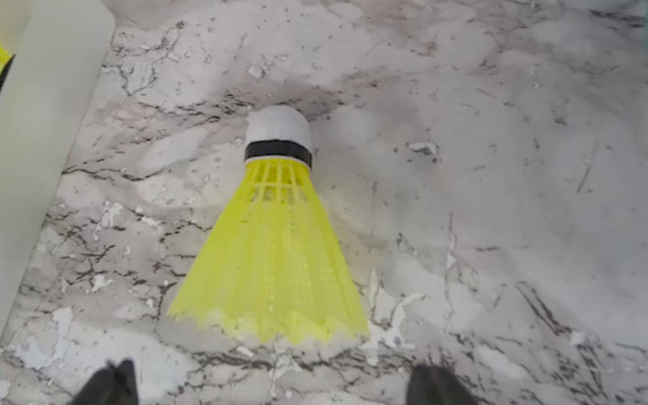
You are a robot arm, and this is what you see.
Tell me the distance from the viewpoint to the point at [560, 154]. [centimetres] 22 centimeters.
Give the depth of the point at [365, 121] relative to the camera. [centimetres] 22 centimeters.
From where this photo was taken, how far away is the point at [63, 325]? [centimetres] 21 centimeters.
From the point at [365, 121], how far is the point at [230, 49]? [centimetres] 6 centimeters.
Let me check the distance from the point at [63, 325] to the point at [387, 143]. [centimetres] 15 centimeters.
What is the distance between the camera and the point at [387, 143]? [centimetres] 22 centimeters.
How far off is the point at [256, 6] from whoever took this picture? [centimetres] 22 centimeters.
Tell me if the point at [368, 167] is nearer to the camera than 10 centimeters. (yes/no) No.
